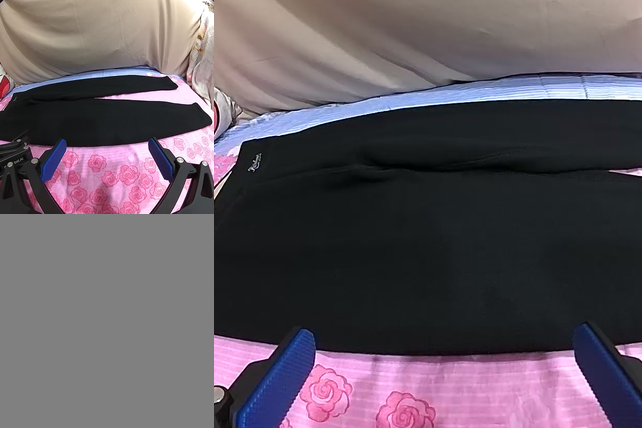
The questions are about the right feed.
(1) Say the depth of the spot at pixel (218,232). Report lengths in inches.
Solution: 11.1
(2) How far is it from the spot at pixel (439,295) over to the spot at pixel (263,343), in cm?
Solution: 13.8
